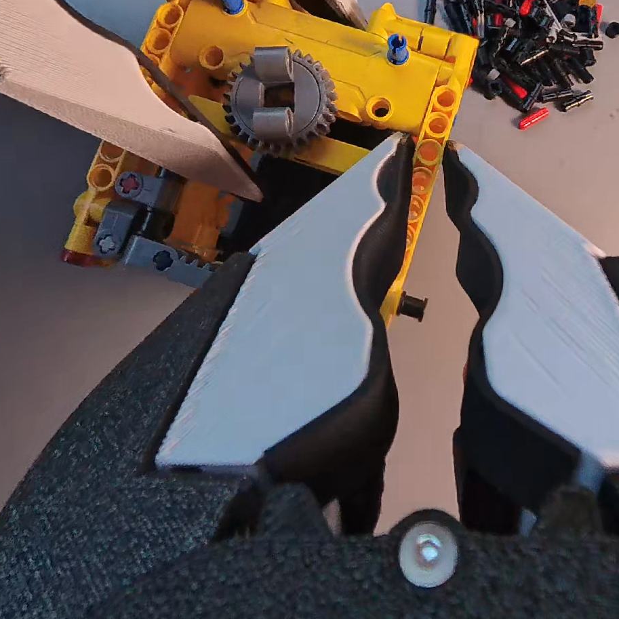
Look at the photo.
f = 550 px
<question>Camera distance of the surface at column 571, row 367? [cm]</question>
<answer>7.2</answer>
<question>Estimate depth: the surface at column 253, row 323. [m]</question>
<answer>0.088</answer>
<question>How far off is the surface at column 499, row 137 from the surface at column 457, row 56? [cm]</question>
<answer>11.3</answer>
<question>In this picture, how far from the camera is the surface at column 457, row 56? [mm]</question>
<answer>136</answer>
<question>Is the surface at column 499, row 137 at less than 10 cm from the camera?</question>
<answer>No</answer>
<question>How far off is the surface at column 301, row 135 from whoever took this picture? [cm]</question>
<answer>13.6</answer>
